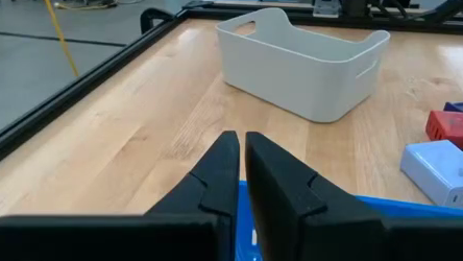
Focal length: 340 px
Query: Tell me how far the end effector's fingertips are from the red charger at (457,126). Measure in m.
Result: 0.332m.
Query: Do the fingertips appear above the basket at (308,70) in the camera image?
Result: No.
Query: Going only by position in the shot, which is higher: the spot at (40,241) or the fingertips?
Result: The fingertips.
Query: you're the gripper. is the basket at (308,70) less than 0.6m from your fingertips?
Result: Yes.
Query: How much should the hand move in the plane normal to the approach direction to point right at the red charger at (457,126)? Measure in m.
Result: 0.240m to the right, 0.100m down.
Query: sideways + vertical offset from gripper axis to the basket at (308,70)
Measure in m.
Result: 0.101m to the right, 0.060m down.
